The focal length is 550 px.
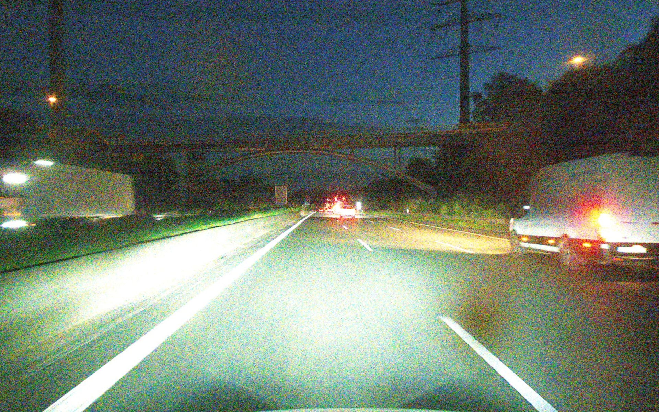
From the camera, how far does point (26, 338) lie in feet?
18.2

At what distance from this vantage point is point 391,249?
19.3 metres

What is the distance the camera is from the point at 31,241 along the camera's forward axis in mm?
6358

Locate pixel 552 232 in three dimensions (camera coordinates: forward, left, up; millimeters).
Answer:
(15031, -5886, -768)

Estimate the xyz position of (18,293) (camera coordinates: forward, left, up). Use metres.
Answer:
(5.70, 3.26, -0.89)

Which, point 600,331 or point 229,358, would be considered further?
point 600,331

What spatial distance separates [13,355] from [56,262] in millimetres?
1702

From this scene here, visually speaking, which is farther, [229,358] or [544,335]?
[544,335]

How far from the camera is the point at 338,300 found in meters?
8.90

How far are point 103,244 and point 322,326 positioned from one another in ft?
11.9

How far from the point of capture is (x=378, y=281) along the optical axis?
11358mm

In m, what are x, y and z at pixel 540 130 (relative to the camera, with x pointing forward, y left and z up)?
(41.76, -15.51, 5.14)

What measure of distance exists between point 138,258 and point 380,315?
14.2 feet

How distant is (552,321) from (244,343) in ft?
13.8

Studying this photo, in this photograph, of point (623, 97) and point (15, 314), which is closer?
point (15, 314)

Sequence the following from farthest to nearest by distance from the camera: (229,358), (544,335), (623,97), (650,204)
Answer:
(623,97)
(650,204)
(544,335)
(229,358)

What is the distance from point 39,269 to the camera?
6.14 m

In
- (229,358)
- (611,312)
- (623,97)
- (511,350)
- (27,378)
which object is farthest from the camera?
(623,97)

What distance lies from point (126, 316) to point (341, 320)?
290 cm

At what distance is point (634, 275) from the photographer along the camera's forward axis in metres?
12.9

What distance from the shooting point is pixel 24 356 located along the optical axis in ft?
17.9

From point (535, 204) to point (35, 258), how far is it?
13.7 meters

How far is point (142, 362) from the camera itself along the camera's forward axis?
5.39 m
